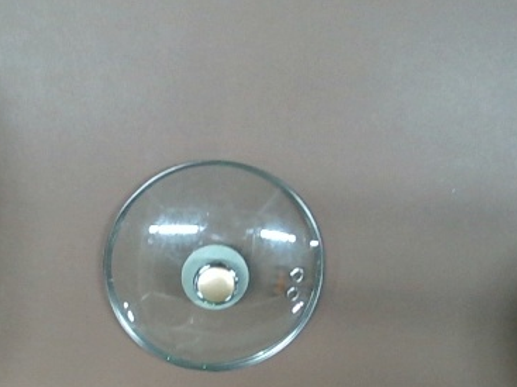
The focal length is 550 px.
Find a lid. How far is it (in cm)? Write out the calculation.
Pixel: (214, 249)
Endpoints: (104, 265), (323, 265)
Apparent size = 323 − 104 = 219 px
Physical size ≈ 24.1 cm
Distance from the camera = focal length × physical size ÷ apparent size = 550 × 24.1 ÷ 219 = 60.5 cm
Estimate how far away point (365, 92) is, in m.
0.558
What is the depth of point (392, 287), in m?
0.606
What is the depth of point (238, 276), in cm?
55.9
